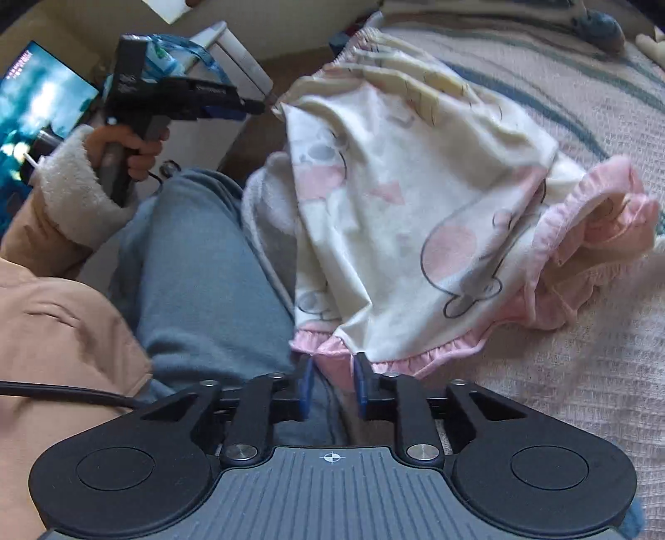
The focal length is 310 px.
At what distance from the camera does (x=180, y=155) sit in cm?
60.5

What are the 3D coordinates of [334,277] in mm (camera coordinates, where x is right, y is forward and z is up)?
(-1, 207, 6)

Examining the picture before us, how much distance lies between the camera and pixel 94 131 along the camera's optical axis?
0.214 m

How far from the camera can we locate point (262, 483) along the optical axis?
0.048m

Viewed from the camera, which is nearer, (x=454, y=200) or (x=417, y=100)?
(x=454, y=200)

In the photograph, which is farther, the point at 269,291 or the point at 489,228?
the point at 269,291

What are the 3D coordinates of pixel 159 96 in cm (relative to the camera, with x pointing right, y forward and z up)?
(-16.8, 21.9, 18.3)

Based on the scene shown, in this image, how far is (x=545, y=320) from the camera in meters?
0.154

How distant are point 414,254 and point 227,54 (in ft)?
2.451

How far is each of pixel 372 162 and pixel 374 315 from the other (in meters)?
0.116

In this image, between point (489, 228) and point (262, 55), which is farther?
point (262, 55)

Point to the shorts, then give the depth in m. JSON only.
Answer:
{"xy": [416, 232], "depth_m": 0.199}

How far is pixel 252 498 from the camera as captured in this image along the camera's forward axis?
0.142 feet

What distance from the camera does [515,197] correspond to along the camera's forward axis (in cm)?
16.7

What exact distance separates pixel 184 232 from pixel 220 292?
7.9cm

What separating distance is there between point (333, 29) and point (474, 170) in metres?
1.054

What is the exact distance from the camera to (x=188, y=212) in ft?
0.893

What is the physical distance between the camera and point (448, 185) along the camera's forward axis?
7.94 inches
